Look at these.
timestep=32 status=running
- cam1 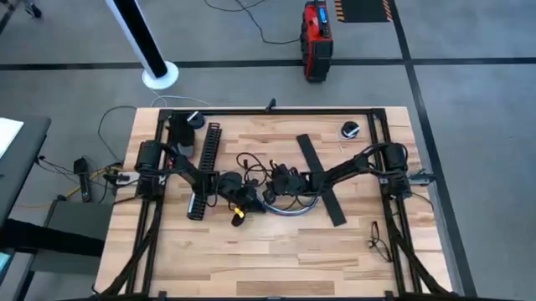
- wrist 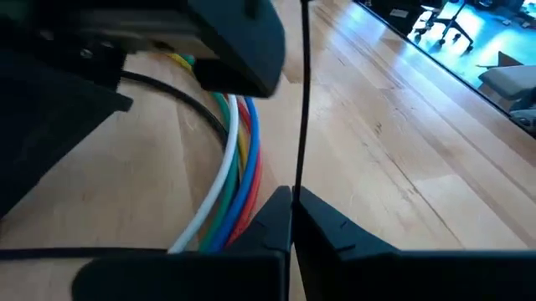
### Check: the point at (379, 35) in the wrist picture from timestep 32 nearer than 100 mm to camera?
no

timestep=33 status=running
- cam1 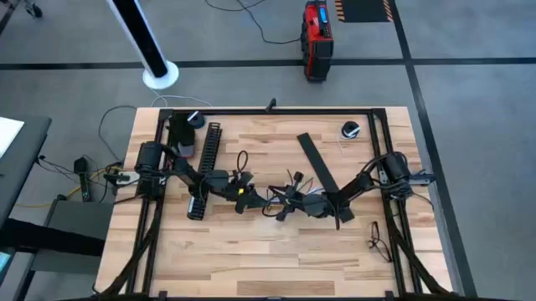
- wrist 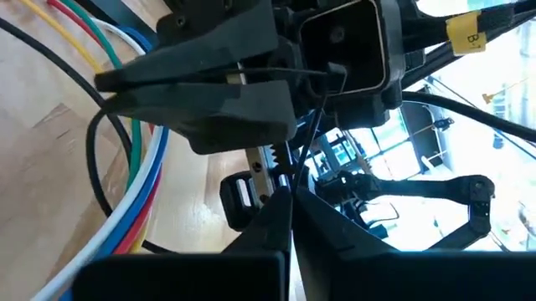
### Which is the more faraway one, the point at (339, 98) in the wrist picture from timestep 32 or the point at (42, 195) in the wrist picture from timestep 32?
the point at (339, 98) in the wrist picture from timestep 32

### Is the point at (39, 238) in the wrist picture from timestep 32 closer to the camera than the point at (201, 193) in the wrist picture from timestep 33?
yes

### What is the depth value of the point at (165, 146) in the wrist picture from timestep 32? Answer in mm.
142 mm

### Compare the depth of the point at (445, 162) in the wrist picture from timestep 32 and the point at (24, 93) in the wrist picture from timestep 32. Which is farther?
the point at (445, 162) in the wrist picture from timestep 32

